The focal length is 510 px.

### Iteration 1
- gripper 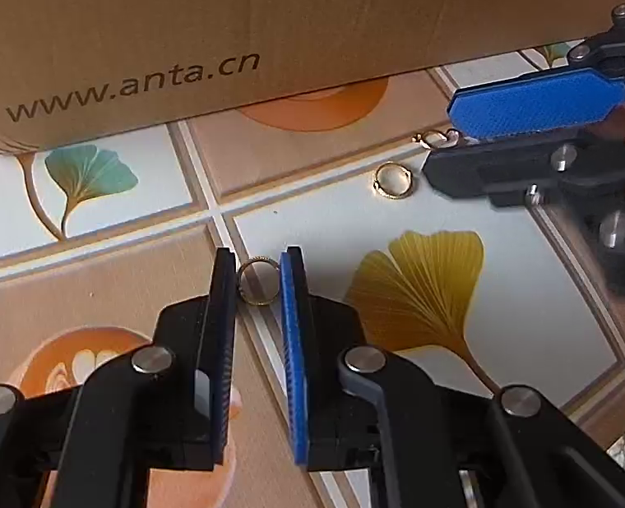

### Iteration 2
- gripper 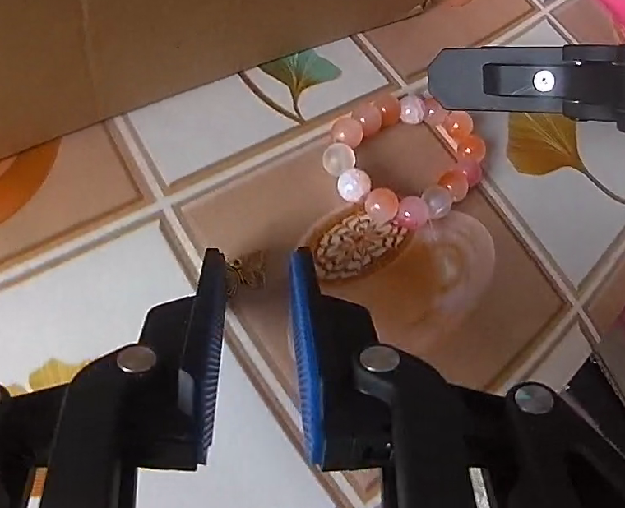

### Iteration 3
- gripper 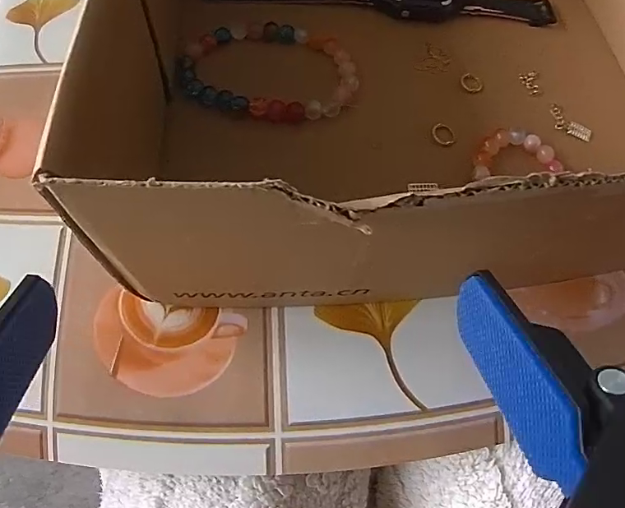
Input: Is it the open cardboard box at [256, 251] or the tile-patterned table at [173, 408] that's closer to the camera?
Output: open cardboard box
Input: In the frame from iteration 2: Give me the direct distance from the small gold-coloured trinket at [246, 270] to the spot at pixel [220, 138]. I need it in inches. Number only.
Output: 1.7
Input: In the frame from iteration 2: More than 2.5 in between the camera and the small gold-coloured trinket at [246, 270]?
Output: yes
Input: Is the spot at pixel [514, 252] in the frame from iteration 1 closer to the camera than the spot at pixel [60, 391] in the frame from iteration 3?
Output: yes
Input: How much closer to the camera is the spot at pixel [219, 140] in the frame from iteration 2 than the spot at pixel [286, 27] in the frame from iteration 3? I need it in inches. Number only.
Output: 4.6
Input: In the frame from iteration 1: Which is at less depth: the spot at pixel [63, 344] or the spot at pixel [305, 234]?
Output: spot at pixel [63, 344]
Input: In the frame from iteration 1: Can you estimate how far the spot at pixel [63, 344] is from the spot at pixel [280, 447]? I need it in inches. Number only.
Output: 2.4
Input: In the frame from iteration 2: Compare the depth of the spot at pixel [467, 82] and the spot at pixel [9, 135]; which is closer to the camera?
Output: spot at pixel [9, 135]
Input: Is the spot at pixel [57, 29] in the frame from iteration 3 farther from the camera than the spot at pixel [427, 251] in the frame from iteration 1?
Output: yes
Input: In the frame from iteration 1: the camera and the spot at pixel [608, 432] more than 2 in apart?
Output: yes
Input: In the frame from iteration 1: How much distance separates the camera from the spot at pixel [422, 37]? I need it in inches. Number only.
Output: 6.3
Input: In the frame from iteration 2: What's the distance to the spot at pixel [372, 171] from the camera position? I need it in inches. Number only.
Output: 6.2
